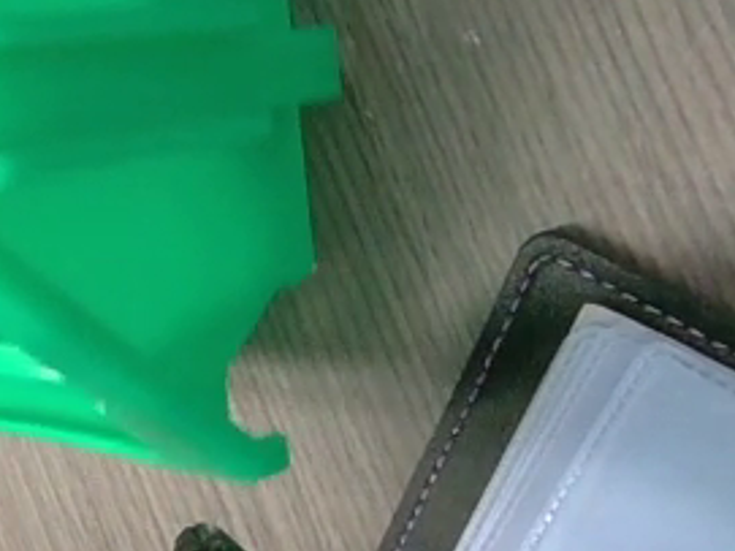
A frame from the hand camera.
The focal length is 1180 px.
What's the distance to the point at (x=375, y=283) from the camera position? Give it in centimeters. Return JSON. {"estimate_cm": 19}
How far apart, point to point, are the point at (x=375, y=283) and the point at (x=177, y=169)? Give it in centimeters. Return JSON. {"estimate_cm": 5}
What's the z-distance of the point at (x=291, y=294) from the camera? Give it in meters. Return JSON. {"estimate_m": 0.20}
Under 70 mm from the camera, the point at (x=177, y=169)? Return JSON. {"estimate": false}
